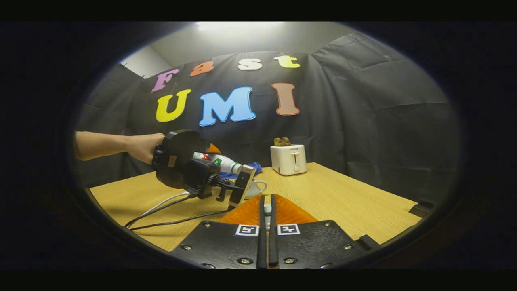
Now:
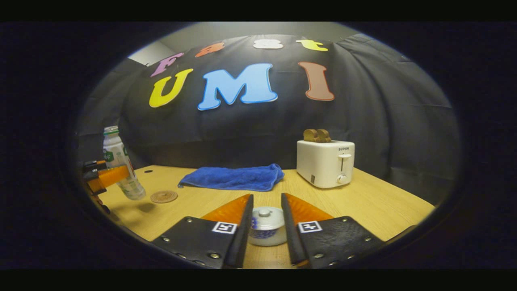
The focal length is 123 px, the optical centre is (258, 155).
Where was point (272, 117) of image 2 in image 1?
[252, 130]
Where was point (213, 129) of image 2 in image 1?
[211, 140]
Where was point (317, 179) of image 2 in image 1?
[281, 169]
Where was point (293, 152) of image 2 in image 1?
[268, 154]
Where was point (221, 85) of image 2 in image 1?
[215, 106]
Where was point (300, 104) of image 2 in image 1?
[273, 119]
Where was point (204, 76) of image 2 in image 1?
[201, 97]
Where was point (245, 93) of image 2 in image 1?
[233, 113]
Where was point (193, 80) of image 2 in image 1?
[193, 100]
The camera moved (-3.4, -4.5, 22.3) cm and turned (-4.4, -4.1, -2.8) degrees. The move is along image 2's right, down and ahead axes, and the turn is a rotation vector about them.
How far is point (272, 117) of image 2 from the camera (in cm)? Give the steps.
Same point in image 1: (252, 130)
Lens distortion: too large to triangulate
Estimated depth ≈ 47.8 cm
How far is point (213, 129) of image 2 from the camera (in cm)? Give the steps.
Same point in image 1: (211, 140)
Lens distortion: too large to triangulate
Estimated depth ≈ 51.1 cm
